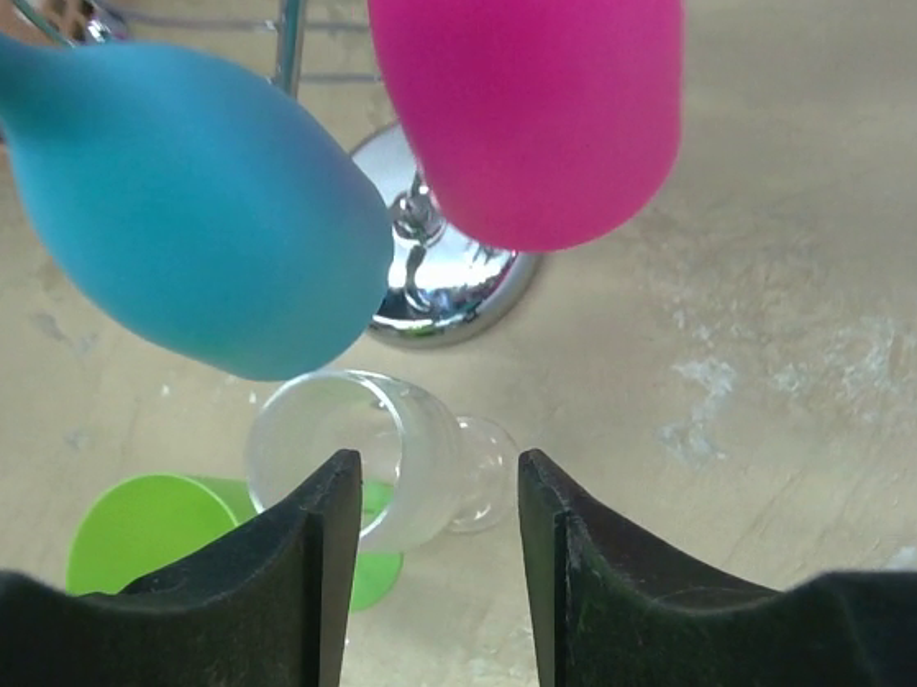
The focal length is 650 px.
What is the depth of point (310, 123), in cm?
16.3
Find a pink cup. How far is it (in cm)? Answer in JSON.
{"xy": [537, 100], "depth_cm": 15.8}
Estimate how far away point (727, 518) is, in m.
0.333
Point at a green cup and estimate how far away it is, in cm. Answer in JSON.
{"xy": [150, 518], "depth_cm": 26.8}
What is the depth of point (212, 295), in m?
0.152
